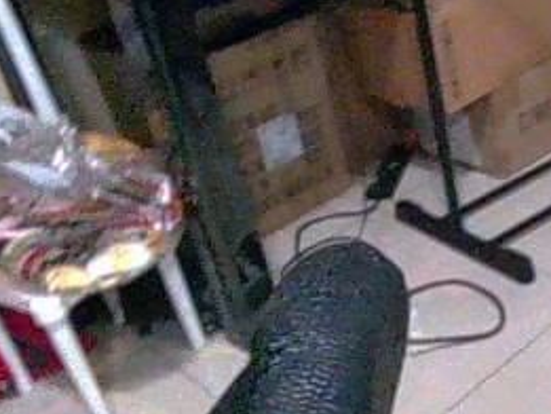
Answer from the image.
<question>Can you tell me whether point (7, 355) or point (490, 385) is closer to the camera?</question>
<answer>point (490, 385)</answer>
<question>What's the depth of point (24, 330) in this frame (m)?</question>
<answer>1.43</answer>
<question>What is the depth value of point (131, 176) (m)?</question>
<answer>1.25</answer>
